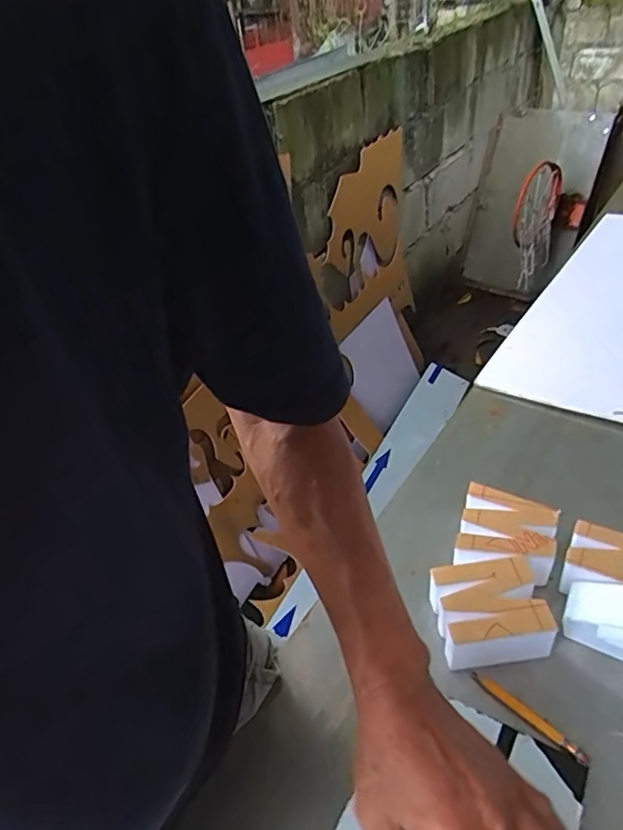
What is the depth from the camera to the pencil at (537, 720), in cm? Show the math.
Edges: (472, 673), (588, 763)
Actual size across the view ≈ 11.1 cm
Size in the image = √((588 − 472)² + (763 − 673)²) = 147 px
Focal length ≈ 560 px
Distance = focal length × actual size ÷ size in the image = 560 × 11.1 ÷ 147 = 42.3 cm
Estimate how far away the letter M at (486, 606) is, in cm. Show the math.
Edges: (437, 626), (549, 606)
Actual size across the view ≈ 9.6 cm
Size in the image = √((549 − 437)² + (626 − 606)²) = 114 px
Distance = focal length × actual size ÷ size in the image = 560 × 9.6 ÷ 114 = 47.2 cm
